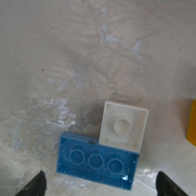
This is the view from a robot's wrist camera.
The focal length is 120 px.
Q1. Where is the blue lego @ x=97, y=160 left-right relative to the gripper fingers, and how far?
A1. left: 0.2 cm

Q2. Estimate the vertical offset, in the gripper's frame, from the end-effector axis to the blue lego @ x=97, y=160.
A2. up: 0.4 cm

